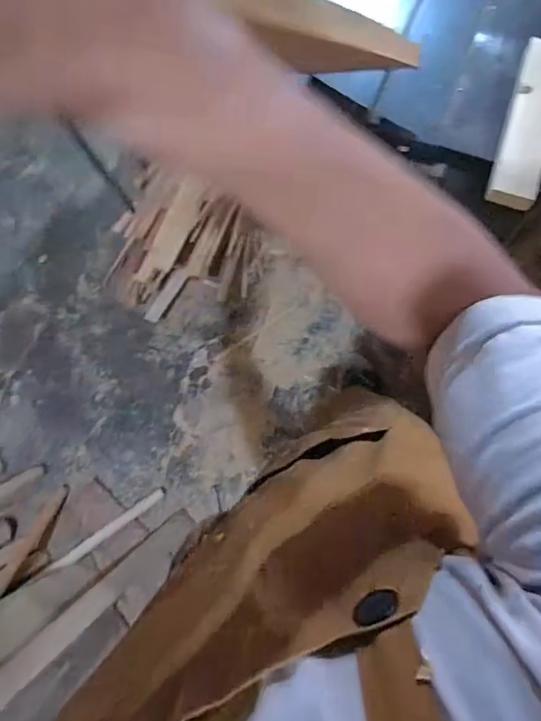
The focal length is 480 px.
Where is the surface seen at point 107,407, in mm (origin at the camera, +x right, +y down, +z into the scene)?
(-485, 125, 1569)

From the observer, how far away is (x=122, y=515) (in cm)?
148.1

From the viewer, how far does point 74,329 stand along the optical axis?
1633mm

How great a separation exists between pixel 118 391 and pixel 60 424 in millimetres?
187

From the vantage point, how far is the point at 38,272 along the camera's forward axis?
5.545 feet

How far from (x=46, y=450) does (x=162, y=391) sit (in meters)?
0.362

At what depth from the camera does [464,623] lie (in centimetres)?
18.3

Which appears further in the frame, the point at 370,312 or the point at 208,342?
the point at 208,342

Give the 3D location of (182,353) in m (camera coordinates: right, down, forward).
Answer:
(-0.269, -0.036, 1.561)

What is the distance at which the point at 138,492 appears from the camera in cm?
150.1

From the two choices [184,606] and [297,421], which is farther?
[297,421]

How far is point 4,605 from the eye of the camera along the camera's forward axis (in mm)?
1345

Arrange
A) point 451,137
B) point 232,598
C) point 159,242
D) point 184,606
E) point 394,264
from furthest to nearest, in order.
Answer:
point 159,242 → point 451,137 → point 184,606 → point 232,598 → point 394,264

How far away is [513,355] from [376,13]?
2.754 feet

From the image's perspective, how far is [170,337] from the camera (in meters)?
1.564

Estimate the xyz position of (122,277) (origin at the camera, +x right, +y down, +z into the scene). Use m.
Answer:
(-0.461, -0.277, 1.563)

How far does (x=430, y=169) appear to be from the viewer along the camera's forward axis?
840 mm

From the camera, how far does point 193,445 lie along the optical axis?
1.527 metres

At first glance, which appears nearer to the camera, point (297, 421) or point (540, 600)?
point (540, 600)

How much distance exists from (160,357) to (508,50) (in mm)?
1233

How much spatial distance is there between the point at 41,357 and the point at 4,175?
2.186 ft

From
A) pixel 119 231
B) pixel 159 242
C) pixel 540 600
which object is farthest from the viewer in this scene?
pixel 119 231

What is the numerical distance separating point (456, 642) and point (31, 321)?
170.7 centimetres
